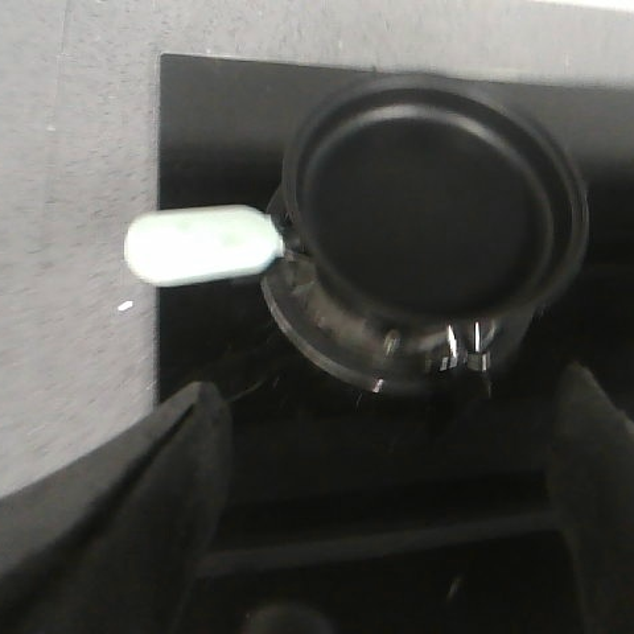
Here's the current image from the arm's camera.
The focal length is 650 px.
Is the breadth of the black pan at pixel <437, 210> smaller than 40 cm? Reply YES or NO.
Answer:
YES.
